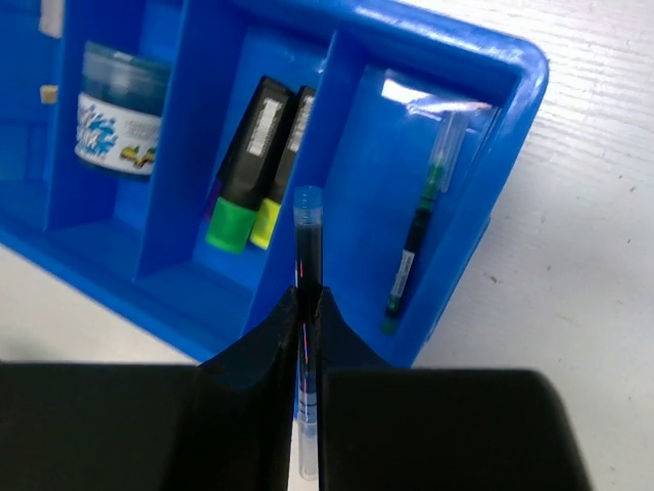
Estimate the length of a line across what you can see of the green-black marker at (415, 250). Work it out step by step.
Actual size ≈ 14.2 cm
Edges: (391, 334), (457, 113)
Size in the image = sqrt((457 - 391)^2 + (334 - 113)^2) = 231 px
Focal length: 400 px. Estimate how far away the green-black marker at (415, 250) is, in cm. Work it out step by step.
Depth = focal length * actual size / size in the image = 400 * 14.2 / 231 = 24.6 cm
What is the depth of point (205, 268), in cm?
30.4
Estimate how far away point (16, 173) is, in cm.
32.3
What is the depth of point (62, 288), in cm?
38.3
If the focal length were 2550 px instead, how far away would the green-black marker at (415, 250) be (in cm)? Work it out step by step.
Depth = focal length * actual size / size in the image = 2550 * 14.2 / 231 = 156.8 cm
